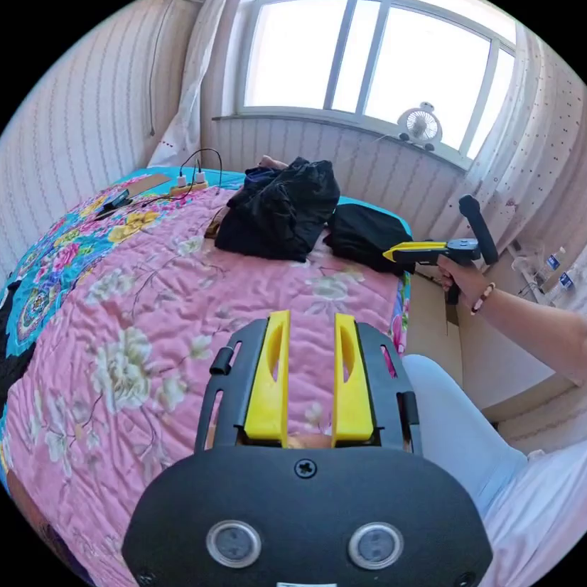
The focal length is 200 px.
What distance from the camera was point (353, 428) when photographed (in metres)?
0.06

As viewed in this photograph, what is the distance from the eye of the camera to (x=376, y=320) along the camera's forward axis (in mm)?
434

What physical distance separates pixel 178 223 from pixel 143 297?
0.36m

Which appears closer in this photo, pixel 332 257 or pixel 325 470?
pixel 325 470

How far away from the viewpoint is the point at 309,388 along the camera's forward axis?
1.035 feet

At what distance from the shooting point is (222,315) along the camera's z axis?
0.40 m

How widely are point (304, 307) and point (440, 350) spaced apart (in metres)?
1.17

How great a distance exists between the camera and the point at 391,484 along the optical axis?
0.03 meters

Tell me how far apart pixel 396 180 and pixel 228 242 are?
50.00 inches

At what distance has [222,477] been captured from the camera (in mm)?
39

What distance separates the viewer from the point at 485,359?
78.1 cm

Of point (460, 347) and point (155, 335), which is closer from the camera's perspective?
point (155, 335)

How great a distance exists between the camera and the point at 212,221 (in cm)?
58.9

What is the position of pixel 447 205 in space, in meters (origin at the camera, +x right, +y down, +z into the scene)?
(0.988, -0.607, 1.013)

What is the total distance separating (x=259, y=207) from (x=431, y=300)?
1.49 metres

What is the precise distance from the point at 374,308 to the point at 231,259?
387 mm

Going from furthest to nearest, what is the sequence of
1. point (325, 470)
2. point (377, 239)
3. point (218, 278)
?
1. point (377, 239)
2. point (218, 278)
3. point (325, 470)

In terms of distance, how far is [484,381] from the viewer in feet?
2.34

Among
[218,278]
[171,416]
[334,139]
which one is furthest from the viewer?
[334,139]

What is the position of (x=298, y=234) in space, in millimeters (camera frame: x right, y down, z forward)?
(13, -161, 536)

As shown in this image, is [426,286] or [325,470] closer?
[325,470]

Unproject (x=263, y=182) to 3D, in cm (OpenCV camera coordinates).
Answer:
(-9.7, -33.8, 56.9)

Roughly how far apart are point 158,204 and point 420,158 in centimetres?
153.7
